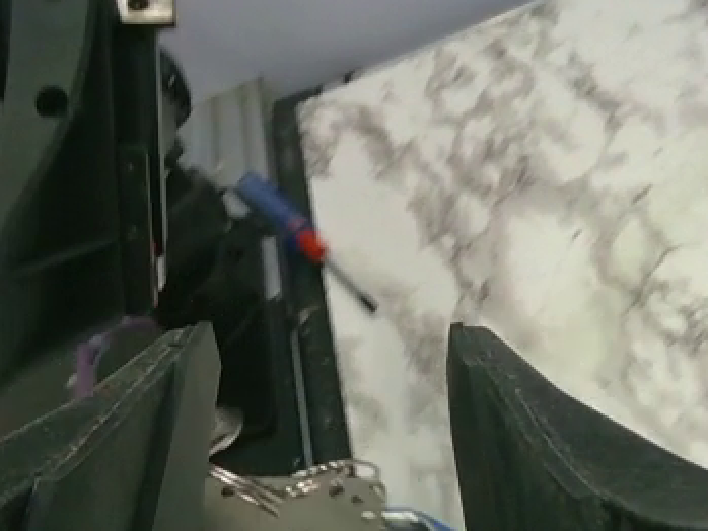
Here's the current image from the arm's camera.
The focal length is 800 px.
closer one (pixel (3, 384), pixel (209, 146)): pixel (3, 384)
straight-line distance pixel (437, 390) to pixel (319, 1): 15.9 inches
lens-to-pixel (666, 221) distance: 18.9 inches
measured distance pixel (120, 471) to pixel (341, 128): 23.1 inches
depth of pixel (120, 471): 3.7 inches
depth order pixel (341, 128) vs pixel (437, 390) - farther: pixel (341, 128)
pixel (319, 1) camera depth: 27.9 inches
